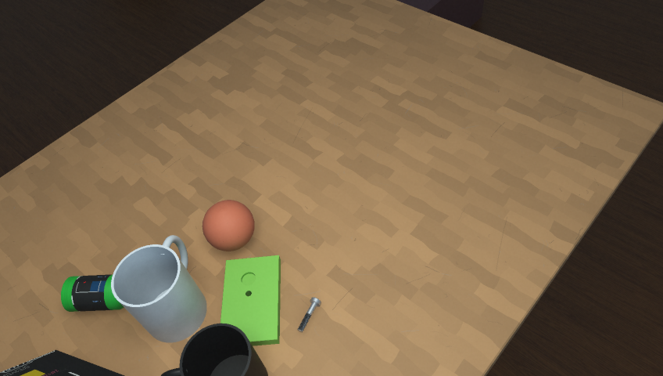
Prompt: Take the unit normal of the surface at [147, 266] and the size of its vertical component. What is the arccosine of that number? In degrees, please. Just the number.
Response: 90

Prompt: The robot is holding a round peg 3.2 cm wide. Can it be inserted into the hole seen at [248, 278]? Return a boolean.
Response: false

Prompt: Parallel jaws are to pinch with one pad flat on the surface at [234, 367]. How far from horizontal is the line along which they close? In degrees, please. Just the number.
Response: 90

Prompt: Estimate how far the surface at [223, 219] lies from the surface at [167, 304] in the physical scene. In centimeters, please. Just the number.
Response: 14.1

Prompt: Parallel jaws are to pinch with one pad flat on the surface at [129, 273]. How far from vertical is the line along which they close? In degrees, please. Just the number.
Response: 90

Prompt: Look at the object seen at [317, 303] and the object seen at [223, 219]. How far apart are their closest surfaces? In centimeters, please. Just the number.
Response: 12.4

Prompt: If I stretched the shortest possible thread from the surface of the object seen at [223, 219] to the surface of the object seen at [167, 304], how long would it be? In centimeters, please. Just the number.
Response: 3.0

